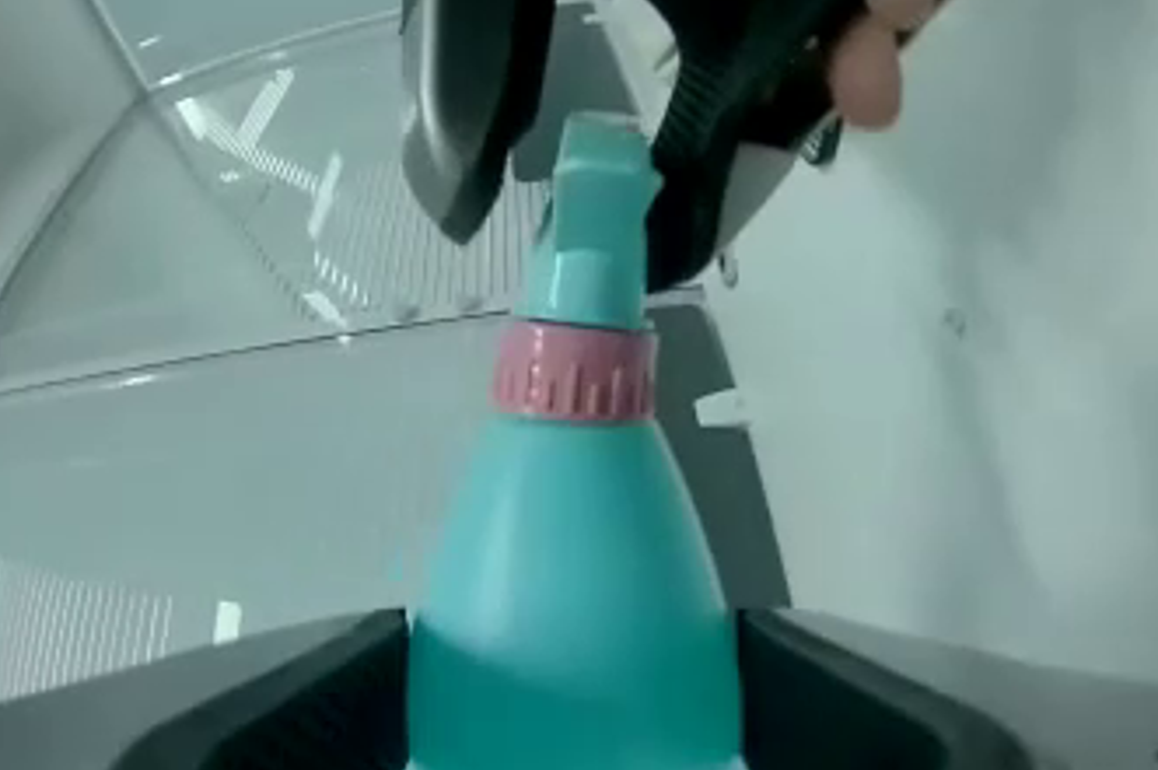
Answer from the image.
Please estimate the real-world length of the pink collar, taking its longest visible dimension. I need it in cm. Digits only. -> 2.5
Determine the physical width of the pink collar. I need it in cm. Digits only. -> 1.5
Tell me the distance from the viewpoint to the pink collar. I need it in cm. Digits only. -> 7.8
